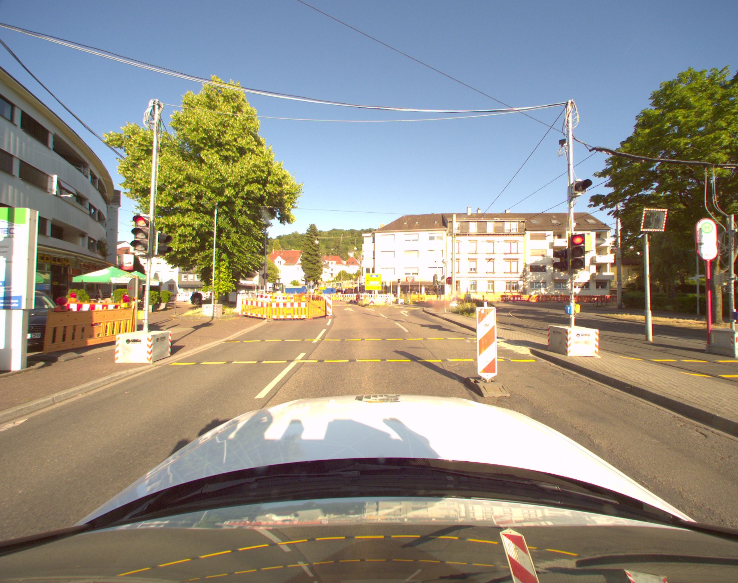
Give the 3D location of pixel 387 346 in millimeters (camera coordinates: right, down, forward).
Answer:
(361, 1564, 7670)

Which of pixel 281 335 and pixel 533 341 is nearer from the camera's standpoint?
pixel 533 341

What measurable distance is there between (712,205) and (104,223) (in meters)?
44.3

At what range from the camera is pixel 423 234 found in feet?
159

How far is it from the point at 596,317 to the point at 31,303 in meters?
24.6

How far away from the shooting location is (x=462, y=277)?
47.3 meters

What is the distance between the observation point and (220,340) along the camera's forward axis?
9300 mm

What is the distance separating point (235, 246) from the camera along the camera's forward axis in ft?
55.3

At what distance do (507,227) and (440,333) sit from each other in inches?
1741

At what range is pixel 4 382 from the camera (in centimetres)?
456

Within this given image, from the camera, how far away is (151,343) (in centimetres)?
620

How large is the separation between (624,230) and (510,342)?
1478 centimetres

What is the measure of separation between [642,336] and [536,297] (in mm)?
33390

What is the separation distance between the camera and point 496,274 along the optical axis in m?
47.1

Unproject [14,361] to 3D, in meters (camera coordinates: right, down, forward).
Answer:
(-6.83, 1.35, 5.24)

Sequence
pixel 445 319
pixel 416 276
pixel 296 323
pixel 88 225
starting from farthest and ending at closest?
pixel 416 276 → pixel 88 225 → pixel 445 319 → pixel 296 323

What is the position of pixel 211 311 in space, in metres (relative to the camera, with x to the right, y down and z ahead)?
(-8.51, 1.10, 14.47)

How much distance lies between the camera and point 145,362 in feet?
20.1

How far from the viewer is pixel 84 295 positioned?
15383 millimetres

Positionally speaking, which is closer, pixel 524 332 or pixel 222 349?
pixel 222 349

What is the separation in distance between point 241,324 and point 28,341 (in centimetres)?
775

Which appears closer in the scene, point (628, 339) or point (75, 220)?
point (628, 339)

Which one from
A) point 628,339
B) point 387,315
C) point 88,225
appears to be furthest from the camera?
point 88,225
